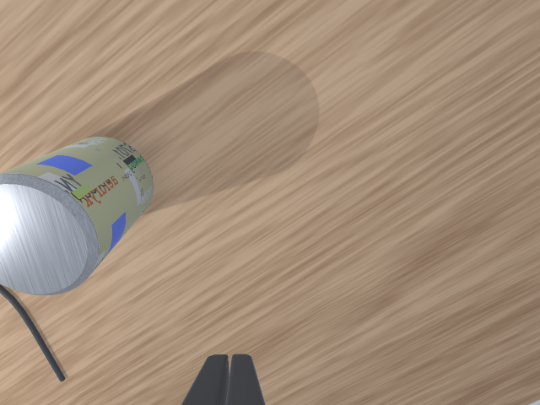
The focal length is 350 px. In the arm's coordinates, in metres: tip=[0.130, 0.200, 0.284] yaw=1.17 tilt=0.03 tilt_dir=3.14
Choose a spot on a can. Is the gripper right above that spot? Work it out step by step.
Can: at (68, 213)
Where the gripper would land: (256, 162)
Gap right in the picture ≈ -0.093 m
Gap up in the picture ≈ 0.003 m
Picture right, in the arm's axes = (cos(yaw), sin(yaw)) = (cos(1.17), sin(1.17)) = (0.390, 0.921)
Picture up, in the arm's axes = (-sin(yaw), cos(yaw)) = (-0.921, 0.390)
Move = gap right × picture right + gap up × picture up = -0.093 × (0.390, 0.921) + 0.003 × (-0.921, 0.390) = (-0.039, -0.084) m
New position = tip + move = (0.130, 0.200) + (-0.039, -0.084) = (0.091, 0.116) m
Distance to move = √((-0.039)² + (-0.084)²) = 0.093 m
Lined up (within 0.02 m)? 0.093 ≥ 0.02, so no
